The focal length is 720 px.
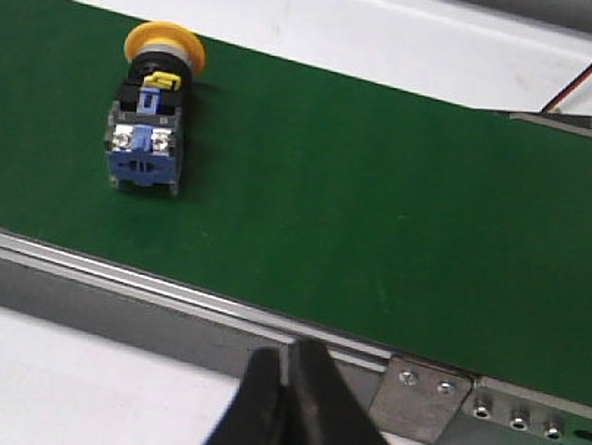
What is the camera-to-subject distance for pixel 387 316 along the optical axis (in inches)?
11.78

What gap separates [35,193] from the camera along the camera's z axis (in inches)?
12.41

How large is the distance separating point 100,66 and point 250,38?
0.151m

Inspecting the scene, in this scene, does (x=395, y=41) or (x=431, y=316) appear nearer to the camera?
(x=431, y=316)

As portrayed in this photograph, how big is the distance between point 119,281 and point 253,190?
0.236ft

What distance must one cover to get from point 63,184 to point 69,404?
0.102m

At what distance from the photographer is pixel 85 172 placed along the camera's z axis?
32.5 centimetres

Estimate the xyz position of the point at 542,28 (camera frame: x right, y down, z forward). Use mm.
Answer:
(179, -141, 527)

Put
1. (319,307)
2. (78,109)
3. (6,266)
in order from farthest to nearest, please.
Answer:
(78,109) → (6,266) → (319,307)

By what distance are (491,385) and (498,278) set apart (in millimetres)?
52

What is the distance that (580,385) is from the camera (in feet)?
0.948

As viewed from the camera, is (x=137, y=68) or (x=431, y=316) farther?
(x=137, y=68)

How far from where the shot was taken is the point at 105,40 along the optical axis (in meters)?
0.374

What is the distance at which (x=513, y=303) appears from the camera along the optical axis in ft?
1.013

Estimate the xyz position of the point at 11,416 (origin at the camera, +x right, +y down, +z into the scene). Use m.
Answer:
(-0.128, 0.087, 0.328)

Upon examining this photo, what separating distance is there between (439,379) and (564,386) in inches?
1.88

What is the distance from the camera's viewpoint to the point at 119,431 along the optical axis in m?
0.330

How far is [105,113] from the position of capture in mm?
345

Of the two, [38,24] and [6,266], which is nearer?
[6,266]

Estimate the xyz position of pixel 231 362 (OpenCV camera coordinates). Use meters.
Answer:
(-0.030, 0.065, 0.336)

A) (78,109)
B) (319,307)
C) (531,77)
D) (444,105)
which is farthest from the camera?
(531,77)

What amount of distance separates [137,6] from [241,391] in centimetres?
44.8

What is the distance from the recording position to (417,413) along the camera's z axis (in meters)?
0.319
